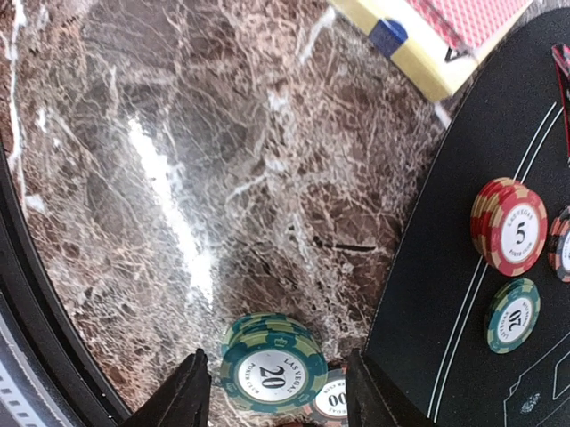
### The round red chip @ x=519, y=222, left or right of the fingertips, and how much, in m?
0.107 to the right

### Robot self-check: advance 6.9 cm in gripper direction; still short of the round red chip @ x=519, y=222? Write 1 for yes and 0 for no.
0

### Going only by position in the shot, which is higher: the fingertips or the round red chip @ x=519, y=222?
the round red chip @ x=519, y=222

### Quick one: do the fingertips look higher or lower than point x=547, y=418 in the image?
higher

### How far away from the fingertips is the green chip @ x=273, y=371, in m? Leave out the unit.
0.006

